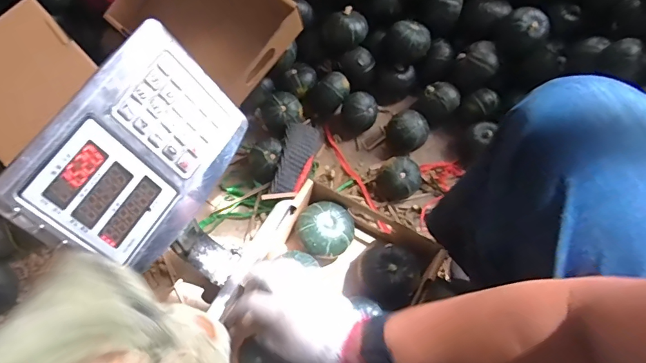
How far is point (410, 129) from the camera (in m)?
0.769
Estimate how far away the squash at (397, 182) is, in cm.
76.5
